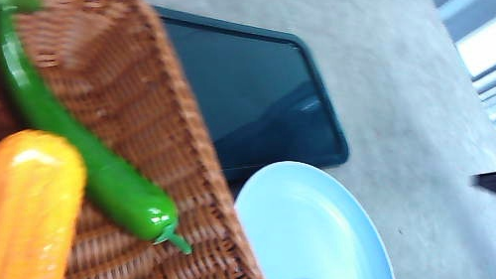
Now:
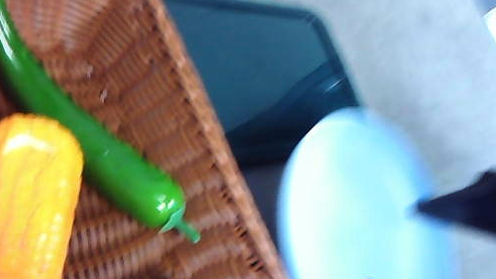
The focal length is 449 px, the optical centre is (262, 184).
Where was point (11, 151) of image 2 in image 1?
[19, 164]
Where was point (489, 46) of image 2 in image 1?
[461, 73]
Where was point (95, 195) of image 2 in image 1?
[90, 208]
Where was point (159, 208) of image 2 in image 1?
[153, 221]
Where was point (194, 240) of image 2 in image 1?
[186, 253]
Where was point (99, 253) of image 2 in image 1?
[93, 265]
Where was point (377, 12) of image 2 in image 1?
[358, 39]
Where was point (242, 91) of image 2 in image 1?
[231, 111]
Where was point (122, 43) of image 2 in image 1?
[122, 63]
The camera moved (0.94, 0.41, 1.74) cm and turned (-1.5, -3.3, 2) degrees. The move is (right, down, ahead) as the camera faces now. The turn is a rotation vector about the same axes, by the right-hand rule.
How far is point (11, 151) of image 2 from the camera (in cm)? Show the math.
Match in image 1: (19, 164)
Lens distortion: small
With the camera's turn undone = (19, 164) rotated by (1.5, 3.3, -2) degrees = (50, 161)
Shift in x = 50 − 11 = 39 px
Pixels from centre = 50 − 262 = -212 px
Depth = (focal length × move right − pixels from centre × move ahead) / shift = (449 × 0.94 − (-212) × 1.74) / 39 = (422.06 − (-368.88)) / 39 = 790.94 / 39 = 20.3 cm
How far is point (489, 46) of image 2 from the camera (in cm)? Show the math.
Match in image 1: (461, 73)
Lens distortion: small
With the camera's turn undone = (461, 73) rotated by (1.5, 3.3, -2) degrees = (490, 50)
Shift in y = 50 − 46 = 4 px, too small to triangulate
Depth ≈ 85.2 cm
